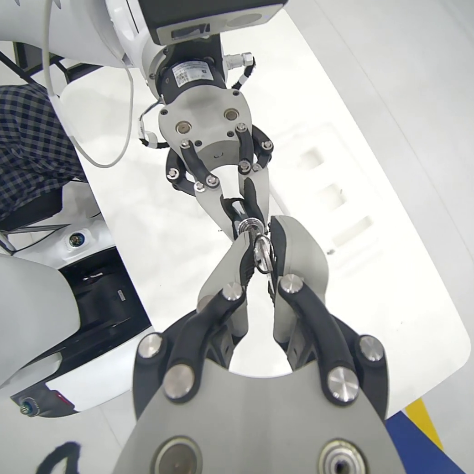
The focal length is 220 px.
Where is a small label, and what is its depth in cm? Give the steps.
Position in the image: (190, 73)
Edge pixels: (174, 76), (209, 68)
Apparent size = sqrt((209 - 174)**2 + (76 - 68)**2) = 36 px
Actual size ~ 3.0 cm
Depth = focal length * actual size / apparent size = 220 * 3.0 / 36 = 18.3 cm
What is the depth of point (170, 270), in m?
0.447
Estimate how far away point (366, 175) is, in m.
0.472
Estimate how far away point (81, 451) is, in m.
0.945
